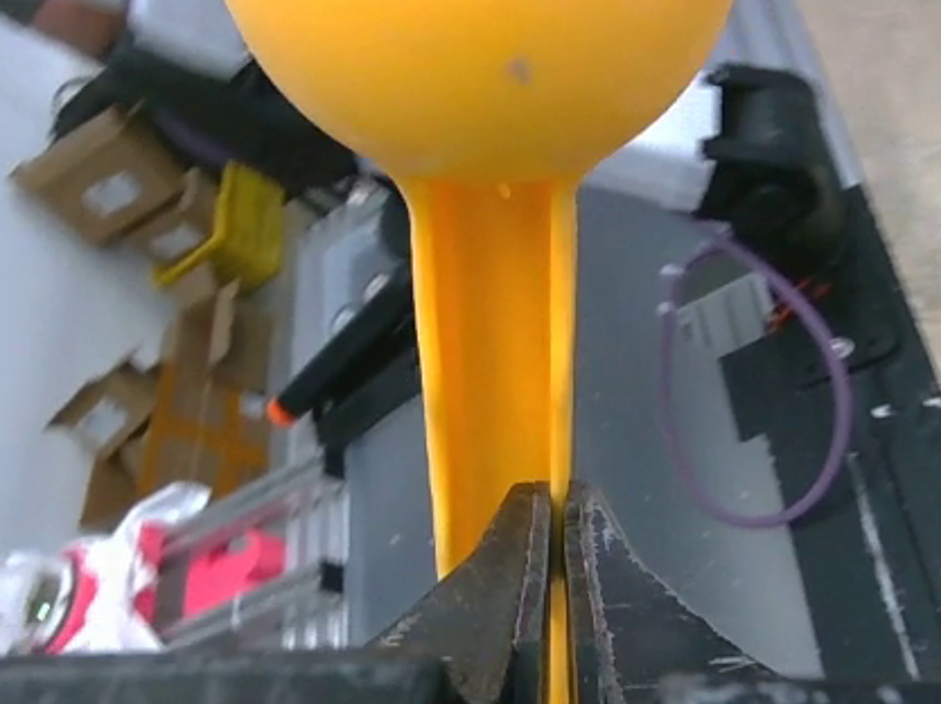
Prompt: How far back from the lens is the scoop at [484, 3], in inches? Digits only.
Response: 3.3

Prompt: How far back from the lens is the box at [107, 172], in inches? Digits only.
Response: 92.7

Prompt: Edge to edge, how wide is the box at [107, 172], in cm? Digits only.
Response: 34.2

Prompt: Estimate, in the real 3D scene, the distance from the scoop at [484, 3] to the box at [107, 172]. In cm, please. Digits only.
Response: 263.8

